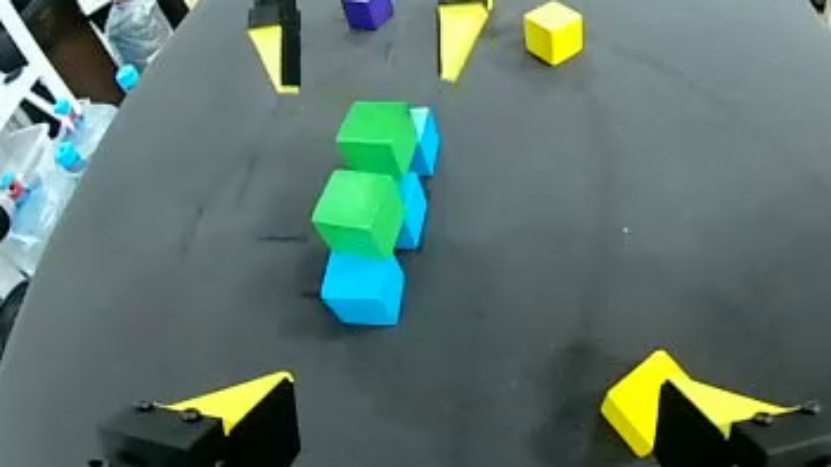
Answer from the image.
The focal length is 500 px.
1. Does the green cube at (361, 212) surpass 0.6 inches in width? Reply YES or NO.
YES
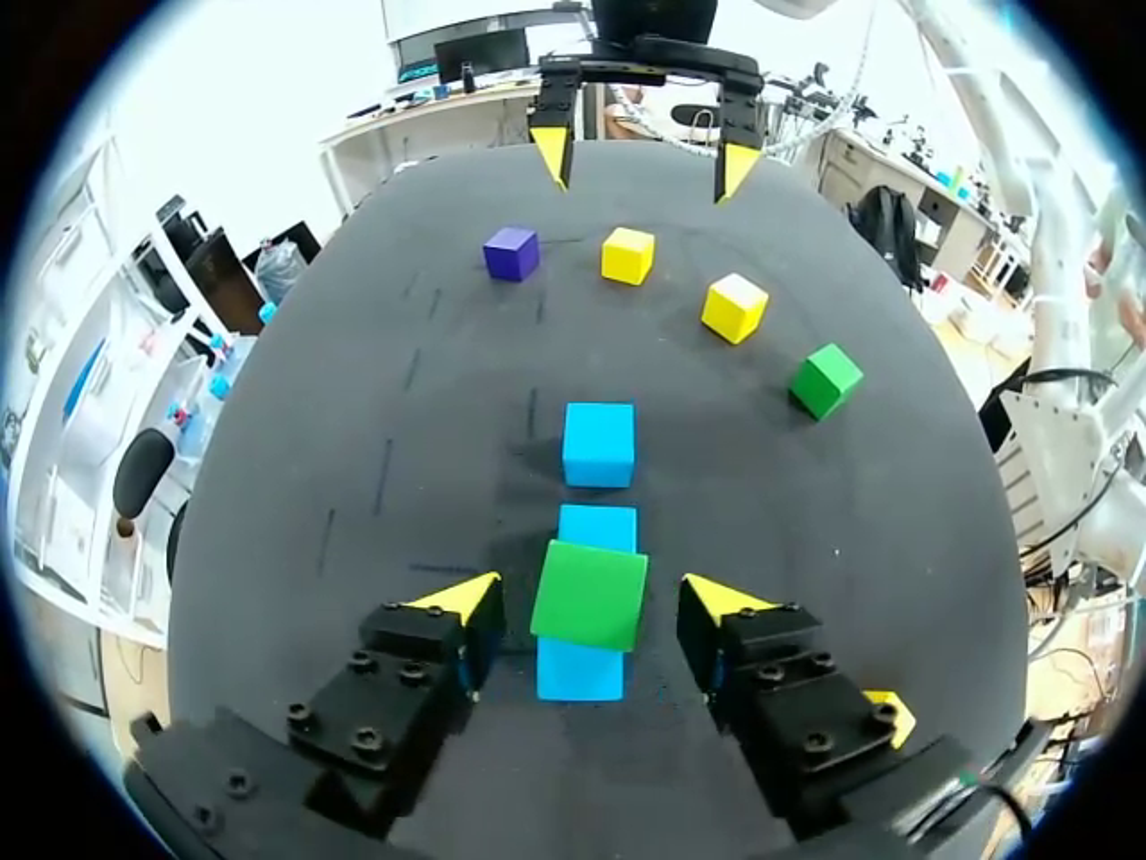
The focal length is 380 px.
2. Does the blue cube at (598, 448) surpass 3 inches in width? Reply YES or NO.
NO
